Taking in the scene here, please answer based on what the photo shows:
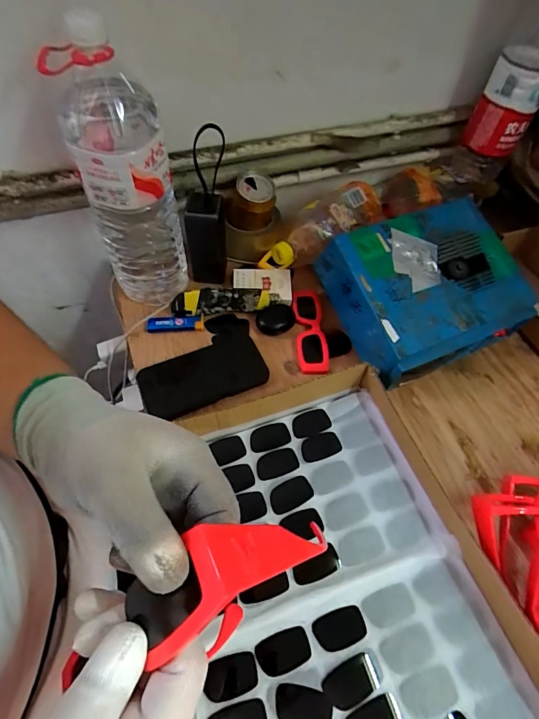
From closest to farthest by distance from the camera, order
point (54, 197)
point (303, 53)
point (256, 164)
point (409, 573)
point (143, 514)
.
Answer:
point (143, 514) < point (409, 573) < point (303, 53) < point (54, 197) < point (256, 164)

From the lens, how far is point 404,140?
2.236 ft

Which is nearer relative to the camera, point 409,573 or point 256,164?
point 409,573

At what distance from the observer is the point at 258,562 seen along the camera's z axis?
7.68 inches

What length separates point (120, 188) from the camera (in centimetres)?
42.3

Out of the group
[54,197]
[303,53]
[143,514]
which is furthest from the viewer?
[54,197]

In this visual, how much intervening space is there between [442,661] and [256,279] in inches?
19.98

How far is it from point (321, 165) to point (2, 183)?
0.466 m

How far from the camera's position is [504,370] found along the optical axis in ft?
1.890

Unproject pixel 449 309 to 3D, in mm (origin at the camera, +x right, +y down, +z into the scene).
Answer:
(226, -63, 495)

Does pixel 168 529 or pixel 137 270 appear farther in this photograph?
pixel 137 270

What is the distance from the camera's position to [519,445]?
1.661 feet

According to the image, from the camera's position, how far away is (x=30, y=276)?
2.142ft

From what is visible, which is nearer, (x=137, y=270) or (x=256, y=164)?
(x=137, y=270)

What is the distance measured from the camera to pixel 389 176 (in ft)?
2.462

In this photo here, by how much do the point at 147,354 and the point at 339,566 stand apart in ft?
1.195

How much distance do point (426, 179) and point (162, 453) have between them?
687 mm

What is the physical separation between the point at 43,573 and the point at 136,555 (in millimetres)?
158

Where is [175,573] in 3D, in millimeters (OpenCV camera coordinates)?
(-43, 97, 179)

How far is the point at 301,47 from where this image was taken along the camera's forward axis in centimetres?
45.2

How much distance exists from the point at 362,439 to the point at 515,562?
207mm

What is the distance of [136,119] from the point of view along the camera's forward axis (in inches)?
16.37

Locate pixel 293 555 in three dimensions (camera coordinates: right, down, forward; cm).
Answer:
(1.3, 11.1, 22.2)
